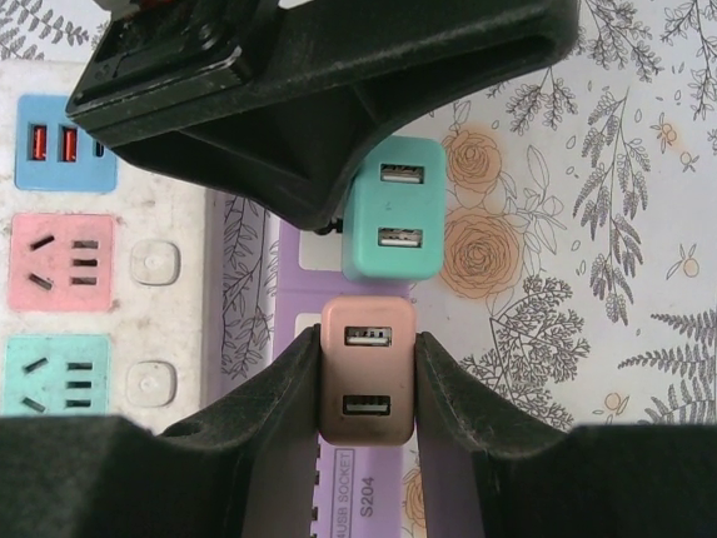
From the surface at (x=298, y=409) to the teal plug located at (x=396, y=205) it is 6.9 centimetres.
From the viewpoint of this photo, the purple socket strip located at (x=366, y=512) is 17.3 centimetres away.
The camera is separated from the pink plug located at (x=368, y=369) by 13.0 centimetres.
The camera sees the teal plug located at (x=396, y=205) at a depth of 13.6 centimetres.
The surface at (x=10, y=508) appears at a camera distance of 3.2 centimetres.
